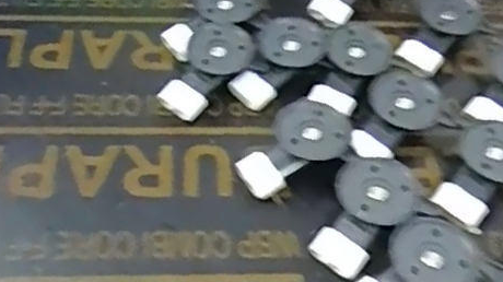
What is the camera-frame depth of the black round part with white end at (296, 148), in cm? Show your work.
Opposite edges: (240, 178), (346, 116)
Actual size across the view: about 7.3 cm
Apparent size = sqrt((346 - 240)^2 + (178 - 116)^2) = 123 px
Focal length: about 690 px
Distance from the camera = focal length * actual size / apparent size = 690 * 7.3 / 123 = 41.0 cm
